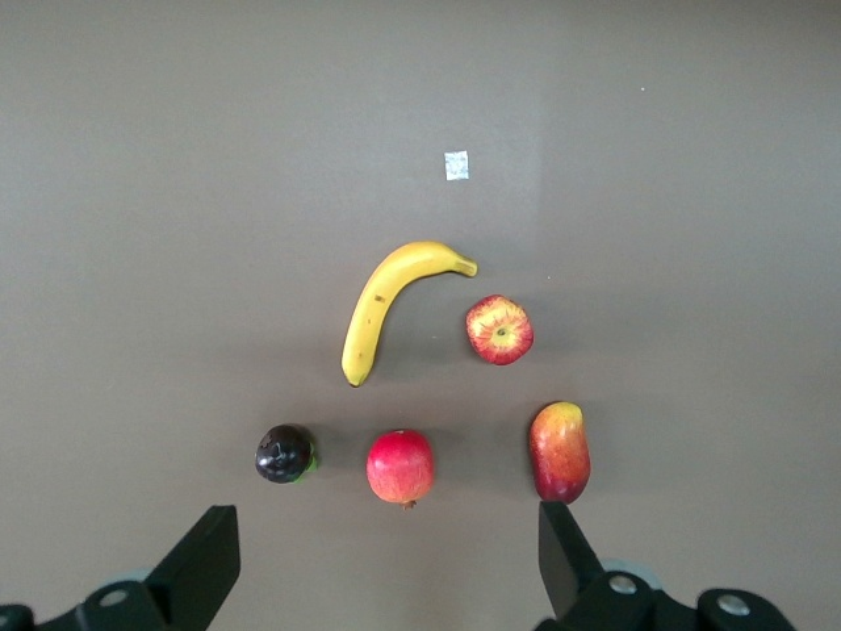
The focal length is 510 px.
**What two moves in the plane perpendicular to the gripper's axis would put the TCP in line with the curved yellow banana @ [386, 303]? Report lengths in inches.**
1.2 inches left and 1.9 inches up.

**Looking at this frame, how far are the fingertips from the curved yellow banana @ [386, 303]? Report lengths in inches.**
~15.3 inches.

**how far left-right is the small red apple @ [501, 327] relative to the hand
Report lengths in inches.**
3.5 inches right.

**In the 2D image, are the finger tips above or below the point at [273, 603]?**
Above.

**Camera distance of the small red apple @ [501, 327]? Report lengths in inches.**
~20.6 inches.

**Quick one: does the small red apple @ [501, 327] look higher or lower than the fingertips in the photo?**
Higher.

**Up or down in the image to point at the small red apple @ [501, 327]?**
Up.

